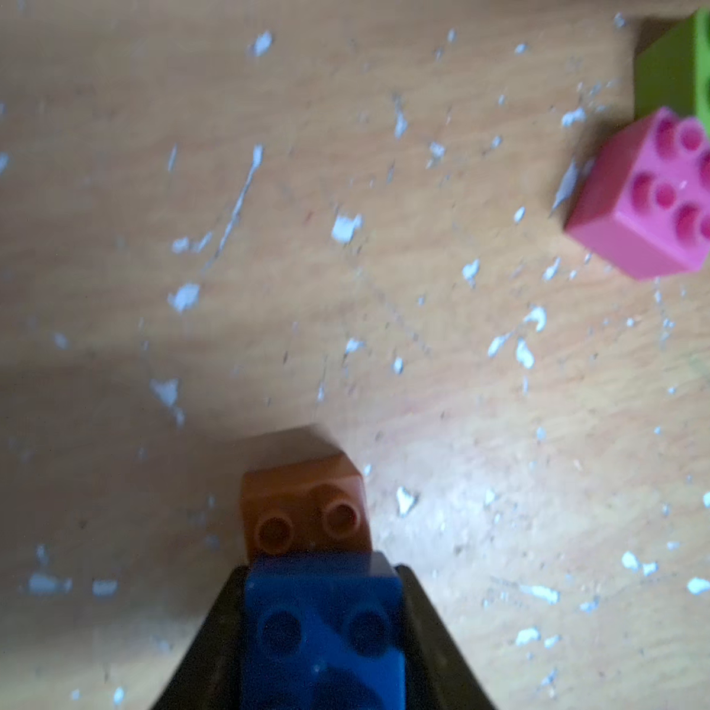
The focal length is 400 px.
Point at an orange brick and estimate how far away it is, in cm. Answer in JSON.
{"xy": [304, 511], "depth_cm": 9.5}
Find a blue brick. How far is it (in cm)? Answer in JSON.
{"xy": [320, 640], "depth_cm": 7.2}
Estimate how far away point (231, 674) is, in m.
0.071
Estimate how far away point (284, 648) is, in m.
0.071
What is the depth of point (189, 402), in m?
0.112
